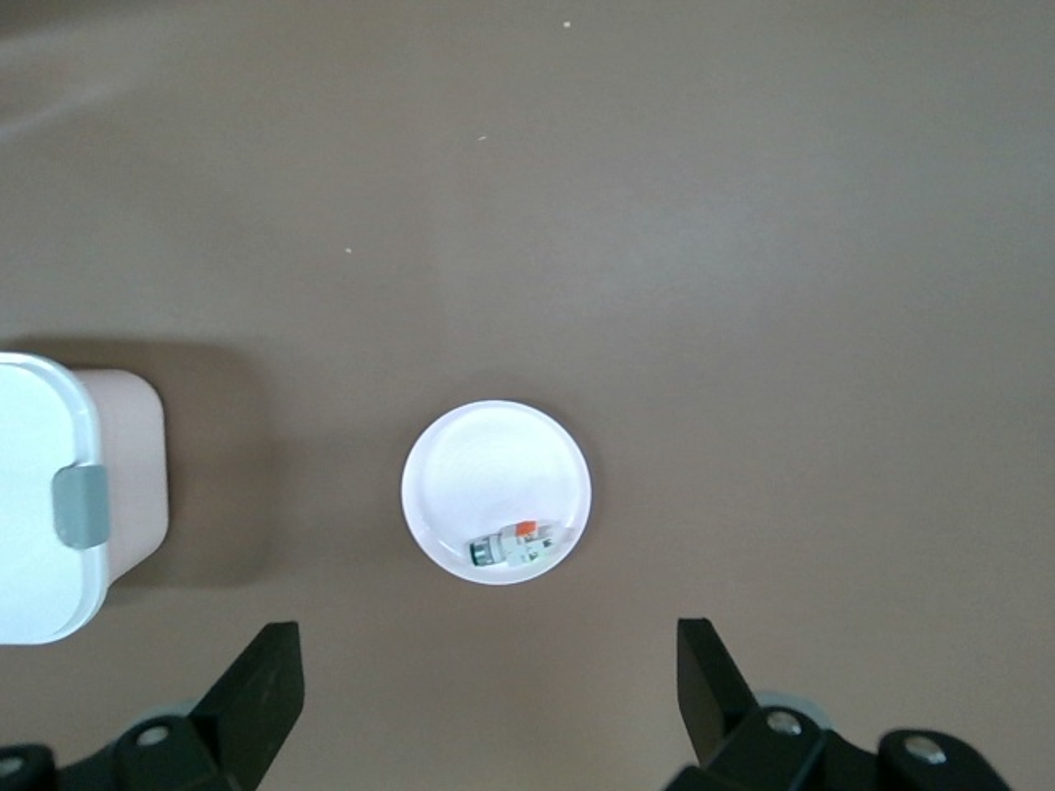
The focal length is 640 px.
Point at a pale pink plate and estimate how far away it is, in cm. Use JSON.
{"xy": [470, 462], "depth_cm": 63.2}
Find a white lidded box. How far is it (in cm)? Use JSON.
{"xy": [33, 495], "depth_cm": 49.7}
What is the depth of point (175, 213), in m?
0.62
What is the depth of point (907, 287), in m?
0.60
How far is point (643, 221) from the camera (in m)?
0.60
